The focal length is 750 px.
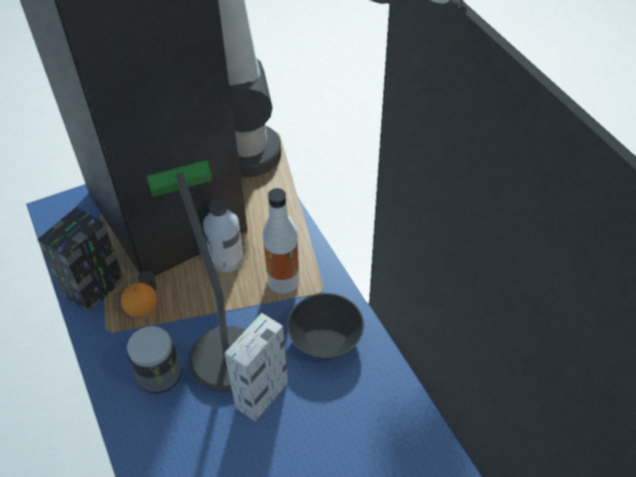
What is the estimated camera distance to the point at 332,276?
1.391m

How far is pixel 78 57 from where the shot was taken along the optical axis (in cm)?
100.6

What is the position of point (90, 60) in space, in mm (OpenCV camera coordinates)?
(-310, -243, 1020)

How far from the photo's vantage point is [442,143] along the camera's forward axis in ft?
5.248

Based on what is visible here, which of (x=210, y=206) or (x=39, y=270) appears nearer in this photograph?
(x=210, y=206)

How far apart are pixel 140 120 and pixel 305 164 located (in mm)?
1807

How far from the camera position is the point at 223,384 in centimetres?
122.9

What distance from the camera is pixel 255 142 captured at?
5.009ft

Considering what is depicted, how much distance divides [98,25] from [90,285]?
1.633ft

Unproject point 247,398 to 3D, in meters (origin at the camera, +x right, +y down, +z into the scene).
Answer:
(-0.108, 0.248, 1.156)

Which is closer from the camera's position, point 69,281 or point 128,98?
point 128,98

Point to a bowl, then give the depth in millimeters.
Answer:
(325, 325), 1317 millimeters

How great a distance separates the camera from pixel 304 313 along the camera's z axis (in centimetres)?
131.7

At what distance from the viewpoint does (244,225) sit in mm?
1447

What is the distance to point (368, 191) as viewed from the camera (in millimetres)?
2830

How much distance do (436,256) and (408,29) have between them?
562 millimetres

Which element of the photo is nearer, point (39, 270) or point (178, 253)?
point (178, 253)

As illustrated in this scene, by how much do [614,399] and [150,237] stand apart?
88.1 centimetres

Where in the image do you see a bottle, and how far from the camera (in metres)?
[280, 245], 1.261 metres
